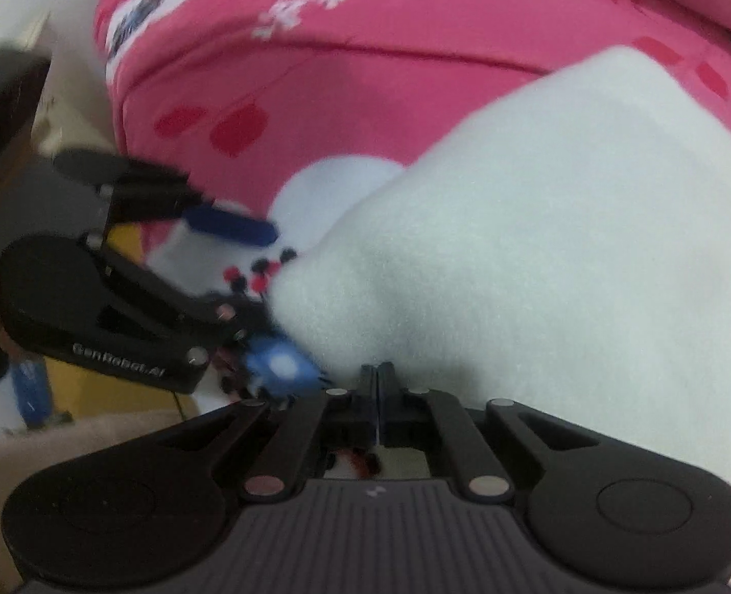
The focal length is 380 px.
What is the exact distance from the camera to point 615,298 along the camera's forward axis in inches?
5.19

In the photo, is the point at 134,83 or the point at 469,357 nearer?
the point at 469,357

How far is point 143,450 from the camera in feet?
0.21

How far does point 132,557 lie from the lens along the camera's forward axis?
0.121ft

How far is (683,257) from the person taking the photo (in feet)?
0.44

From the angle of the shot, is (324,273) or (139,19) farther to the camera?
(139,19)

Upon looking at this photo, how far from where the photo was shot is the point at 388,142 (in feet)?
0.67

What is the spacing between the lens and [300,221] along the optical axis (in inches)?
7.80

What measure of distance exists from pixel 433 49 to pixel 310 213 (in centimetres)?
15.5

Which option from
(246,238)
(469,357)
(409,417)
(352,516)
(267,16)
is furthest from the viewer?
(267,16)

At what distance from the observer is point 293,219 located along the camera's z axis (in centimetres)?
19.9

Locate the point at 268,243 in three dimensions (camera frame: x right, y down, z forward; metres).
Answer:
(-0.052, -0.028, 0.197)

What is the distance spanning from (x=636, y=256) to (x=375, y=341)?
0.392ft

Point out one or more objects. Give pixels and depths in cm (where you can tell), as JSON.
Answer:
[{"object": "white garment", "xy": [547, 256]}, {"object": "bedsheet", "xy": [317, 98], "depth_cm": 22.4}]

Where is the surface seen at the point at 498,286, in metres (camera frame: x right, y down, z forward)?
(0.049, -0.004, 0.136)

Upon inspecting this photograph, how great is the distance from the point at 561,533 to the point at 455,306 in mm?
100

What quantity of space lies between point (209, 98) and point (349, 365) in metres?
0.24

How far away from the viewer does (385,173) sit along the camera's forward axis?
0.652 feet
